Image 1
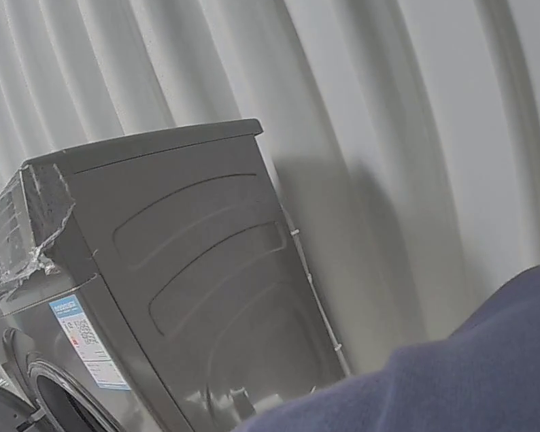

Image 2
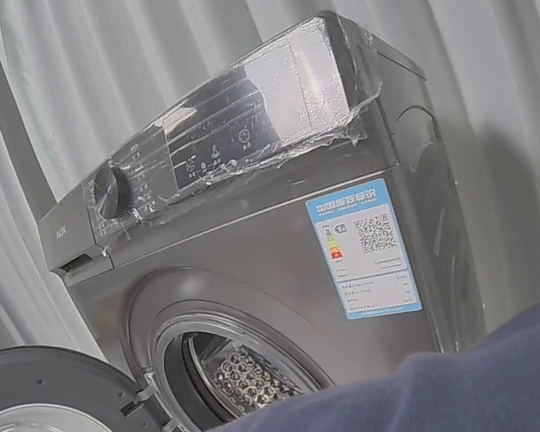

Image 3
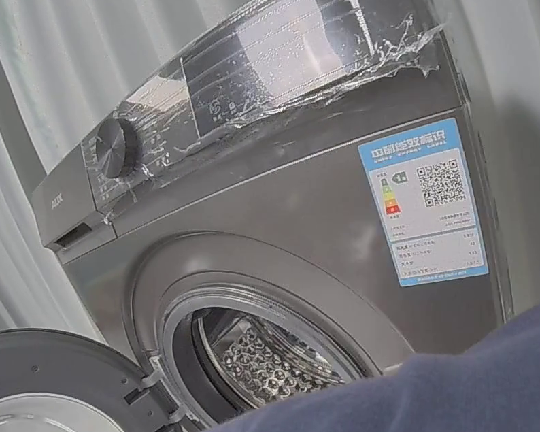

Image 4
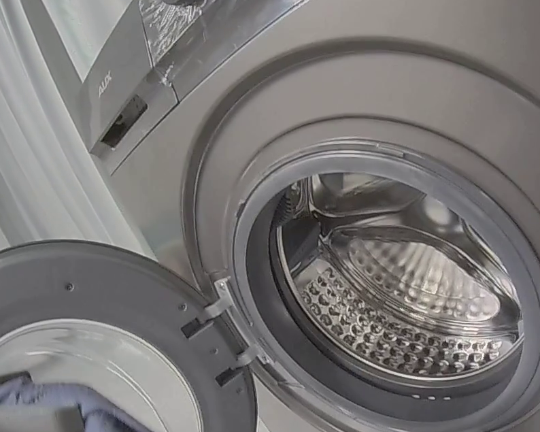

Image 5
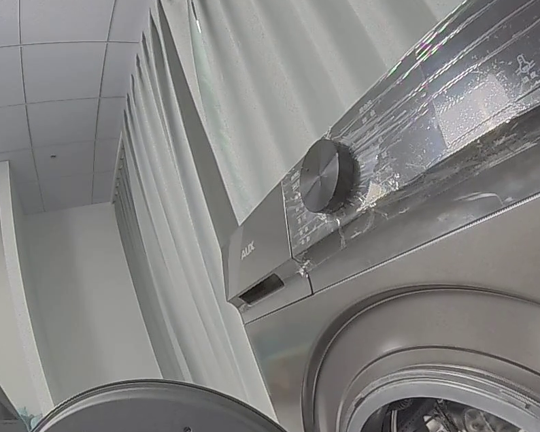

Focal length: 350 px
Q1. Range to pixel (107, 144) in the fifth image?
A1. approximately 3447 mm

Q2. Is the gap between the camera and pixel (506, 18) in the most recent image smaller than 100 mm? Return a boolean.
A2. false

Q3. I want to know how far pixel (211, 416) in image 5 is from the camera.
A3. approximately 360 mm

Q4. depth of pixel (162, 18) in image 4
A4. approximately 290 mm

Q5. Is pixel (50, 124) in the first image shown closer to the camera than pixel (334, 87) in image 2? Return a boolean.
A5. false

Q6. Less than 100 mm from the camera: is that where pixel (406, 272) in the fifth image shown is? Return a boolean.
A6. false

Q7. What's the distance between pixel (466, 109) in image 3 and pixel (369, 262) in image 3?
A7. approximately 126 mm

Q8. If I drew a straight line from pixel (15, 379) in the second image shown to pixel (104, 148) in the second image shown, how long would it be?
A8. approximately 925 mm

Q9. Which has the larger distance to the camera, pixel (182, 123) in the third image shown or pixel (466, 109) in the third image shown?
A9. pixel (182, 123) in the third image shown

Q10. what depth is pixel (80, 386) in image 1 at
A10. approximately 369 mm

